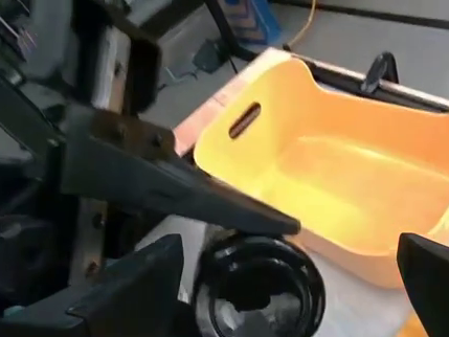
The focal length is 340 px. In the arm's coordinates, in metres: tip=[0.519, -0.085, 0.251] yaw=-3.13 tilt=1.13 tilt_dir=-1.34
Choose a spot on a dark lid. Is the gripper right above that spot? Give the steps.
Dark lid: pixel (255, 298)
Going straight down, the gripper lands at: (294, 246)
Gap right in the image: about -0.016 m
Gap up in the image: about -0.012 m
Image right, in the arm's axes = (cos(yaw), sin(yaw)) = (cos(-3.13), sin(-3.13)) = (-1.000, -0.012)
Image up, in the arm's axes = (-sin(yaw), cos(yaw)) = (0.012, -1.000)
Move = gap right * image right + gap up * image up = -0.016 * (-1.000, -0.012) + (-0.012) * (0.012, -1.000) = (0.016, 0.012) m
Target = tip + move = (0.519, -0.085) + (0.016, 0.012) = (0.535, -0.073) m
Length of the move = sqrt(0.016^2 + 0.012^2) = 0.02000 m
Lined up (within 0.02 m)? 0.02000 >= 0.02, so no
